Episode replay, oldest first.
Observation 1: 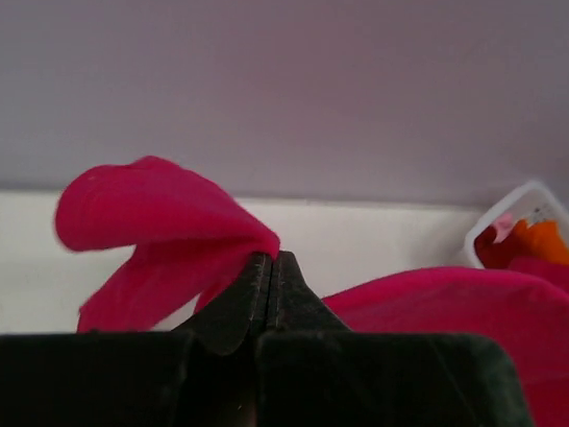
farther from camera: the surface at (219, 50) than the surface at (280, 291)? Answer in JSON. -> {"answer": true}
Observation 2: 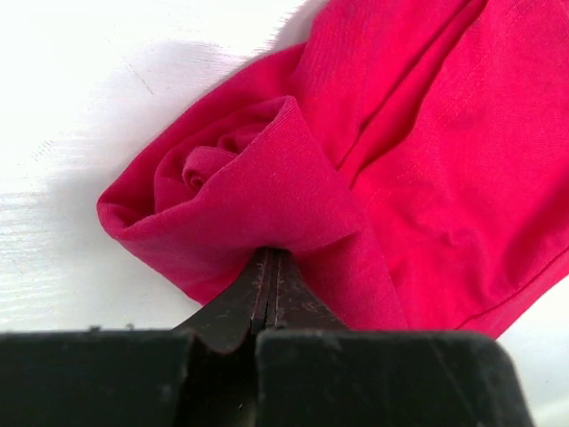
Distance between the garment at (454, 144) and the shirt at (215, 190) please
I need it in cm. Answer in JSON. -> {"answer_cm": 12.8}
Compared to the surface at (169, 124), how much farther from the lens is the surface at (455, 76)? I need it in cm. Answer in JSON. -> {"answer_cm": 3.1}
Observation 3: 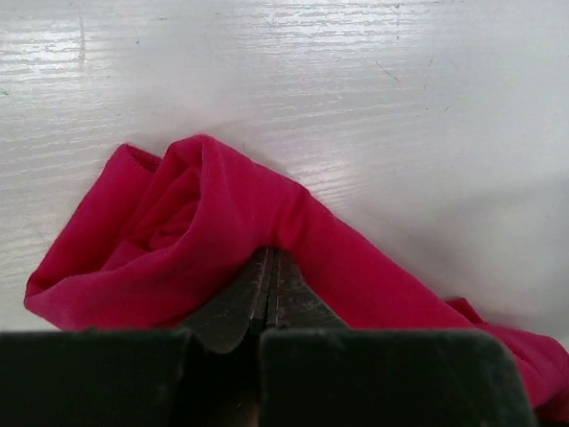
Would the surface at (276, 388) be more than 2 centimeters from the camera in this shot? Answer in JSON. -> {"answer": true}
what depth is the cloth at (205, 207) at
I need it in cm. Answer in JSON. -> {"answer_cm": 13.2}
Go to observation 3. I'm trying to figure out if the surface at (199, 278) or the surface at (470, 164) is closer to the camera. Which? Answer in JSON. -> {"answer": "surface at (199, 278)"}
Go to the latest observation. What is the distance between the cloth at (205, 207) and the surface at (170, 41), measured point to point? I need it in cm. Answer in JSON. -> {"answer_cm": 5.9}
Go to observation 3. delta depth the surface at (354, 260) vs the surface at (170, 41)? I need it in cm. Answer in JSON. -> {"answer_cm": 2.2}
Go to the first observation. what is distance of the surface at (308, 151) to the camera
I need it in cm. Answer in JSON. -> {"answer_cm": 50.4}
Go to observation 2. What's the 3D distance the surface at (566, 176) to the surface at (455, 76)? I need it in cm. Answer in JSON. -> {"answer_cm": 10.6}
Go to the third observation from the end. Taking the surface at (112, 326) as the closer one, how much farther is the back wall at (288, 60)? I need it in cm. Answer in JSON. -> {"answer_cm": 14.5}
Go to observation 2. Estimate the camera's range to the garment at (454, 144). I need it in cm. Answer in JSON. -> {"answer_cm": 19.7}
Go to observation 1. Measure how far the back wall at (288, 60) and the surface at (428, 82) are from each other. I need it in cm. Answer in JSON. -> {"answer_cm": 15.1}
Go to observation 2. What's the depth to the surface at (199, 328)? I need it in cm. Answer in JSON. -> {"answer_cm": 7.8}
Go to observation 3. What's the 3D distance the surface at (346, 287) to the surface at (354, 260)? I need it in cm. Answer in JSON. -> {"answer_cm": 1.1}
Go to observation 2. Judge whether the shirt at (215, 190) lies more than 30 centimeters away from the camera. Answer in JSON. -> {"answer": false}
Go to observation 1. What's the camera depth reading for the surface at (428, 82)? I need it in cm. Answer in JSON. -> {"answer_cm": 40.2}
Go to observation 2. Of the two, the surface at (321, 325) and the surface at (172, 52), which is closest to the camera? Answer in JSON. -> {"answer": "surface at (321, 325)"}
